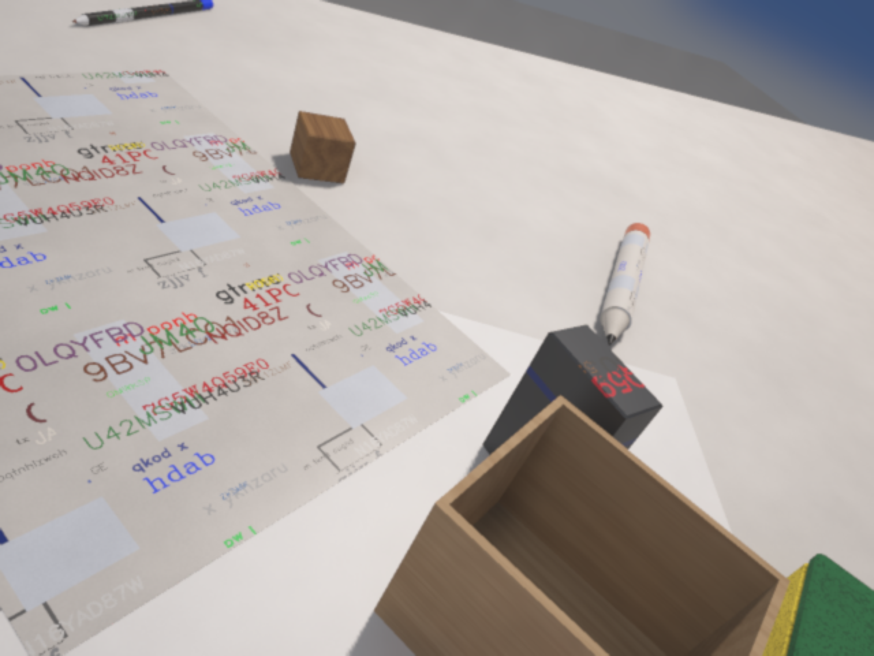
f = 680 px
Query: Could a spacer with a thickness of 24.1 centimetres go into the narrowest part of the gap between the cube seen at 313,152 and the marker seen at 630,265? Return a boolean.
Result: False
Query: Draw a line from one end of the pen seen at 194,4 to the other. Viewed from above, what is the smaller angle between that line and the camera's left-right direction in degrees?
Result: 64
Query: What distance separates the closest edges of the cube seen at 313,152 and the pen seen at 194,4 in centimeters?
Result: 16.5
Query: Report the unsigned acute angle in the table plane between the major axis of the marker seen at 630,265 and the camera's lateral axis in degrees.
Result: 69
